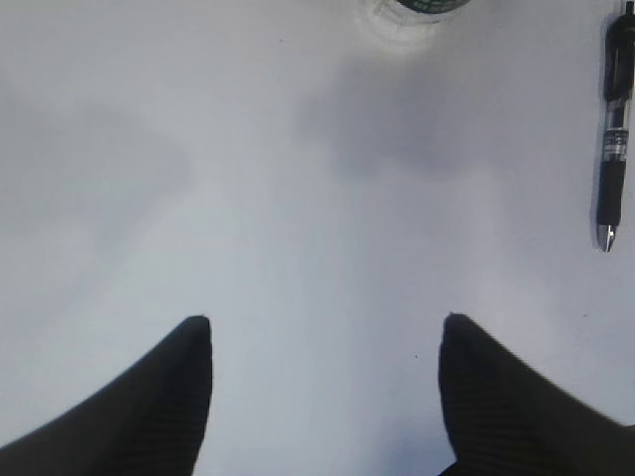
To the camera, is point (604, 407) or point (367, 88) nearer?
point (367, 88)

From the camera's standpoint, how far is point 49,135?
0.867 ft

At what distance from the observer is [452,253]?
290mm

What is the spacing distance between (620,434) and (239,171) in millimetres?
230

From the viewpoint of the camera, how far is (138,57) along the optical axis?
26.7 centimetres

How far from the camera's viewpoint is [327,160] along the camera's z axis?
0.280m

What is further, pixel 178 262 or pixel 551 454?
pixel 178 262

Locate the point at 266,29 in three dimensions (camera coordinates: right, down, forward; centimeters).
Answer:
(-2.9, -10.7, 27.3)

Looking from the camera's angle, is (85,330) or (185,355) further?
(85,330)

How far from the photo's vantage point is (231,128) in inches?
10.78

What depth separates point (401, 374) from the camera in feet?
0.952

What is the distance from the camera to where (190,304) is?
0.276 metres

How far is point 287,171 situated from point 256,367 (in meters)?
0.114

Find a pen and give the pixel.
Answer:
[615, 130]

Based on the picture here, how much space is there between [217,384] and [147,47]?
0.628 ft

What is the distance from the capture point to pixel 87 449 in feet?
0.220

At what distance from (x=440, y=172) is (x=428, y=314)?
0.085 m

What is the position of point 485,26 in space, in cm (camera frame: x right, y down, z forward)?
(9.7, -11.4, 28.6)
